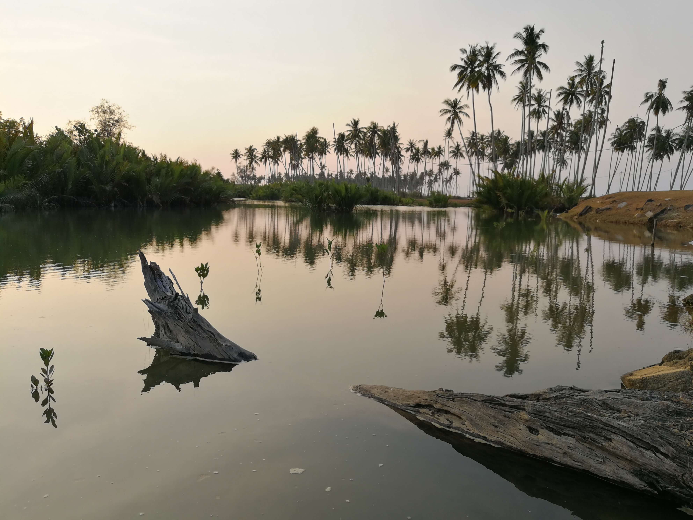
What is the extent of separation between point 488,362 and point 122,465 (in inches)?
112

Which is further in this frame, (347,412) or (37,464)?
(347,412)

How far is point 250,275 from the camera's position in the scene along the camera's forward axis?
24.8 ft

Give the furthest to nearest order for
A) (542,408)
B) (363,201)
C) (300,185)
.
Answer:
(363,201) > (300,185) > (542,408)

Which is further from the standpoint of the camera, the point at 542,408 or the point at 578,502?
the point at 542,408

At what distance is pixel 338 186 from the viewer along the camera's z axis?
24.7 meters

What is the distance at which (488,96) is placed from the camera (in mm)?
41875

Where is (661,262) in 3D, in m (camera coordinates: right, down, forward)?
(6.47, 0.04, 10.00)

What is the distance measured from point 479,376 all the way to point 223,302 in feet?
10.6

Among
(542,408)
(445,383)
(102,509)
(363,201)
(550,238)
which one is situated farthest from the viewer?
(363,201)

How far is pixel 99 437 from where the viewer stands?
2.69 m

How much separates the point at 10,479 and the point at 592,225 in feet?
78.2

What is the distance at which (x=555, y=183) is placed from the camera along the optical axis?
35.4 meters

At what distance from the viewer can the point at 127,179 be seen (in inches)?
903

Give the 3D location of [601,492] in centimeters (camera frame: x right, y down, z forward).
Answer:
(129, 118, 247)

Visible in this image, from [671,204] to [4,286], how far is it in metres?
24.3

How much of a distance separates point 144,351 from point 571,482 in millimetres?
3295

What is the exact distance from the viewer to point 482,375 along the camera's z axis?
149 inches

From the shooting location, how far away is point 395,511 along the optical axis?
2.21m

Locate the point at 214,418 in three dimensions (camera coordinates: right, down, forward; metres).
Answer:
(-0.80, 0.96, 2.96)

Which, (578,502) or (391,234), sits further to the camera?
(391,234)

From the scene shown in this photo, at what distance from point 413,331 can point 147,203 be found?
24.1 m

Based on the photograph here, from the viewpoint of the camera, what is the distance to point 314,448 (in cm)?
268
